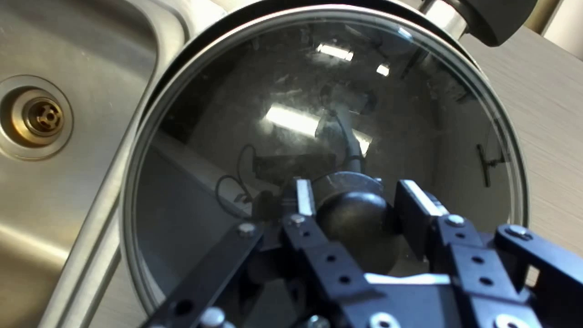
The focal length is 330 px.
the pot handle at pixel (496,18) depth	20 centimeters.
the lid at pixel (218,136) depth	22 centimeters.
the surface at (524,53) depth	32 centimeters.
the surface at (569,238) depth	34 centimeters.
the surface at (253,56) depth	21 centimeters.
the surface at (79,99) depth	45 centimeters.
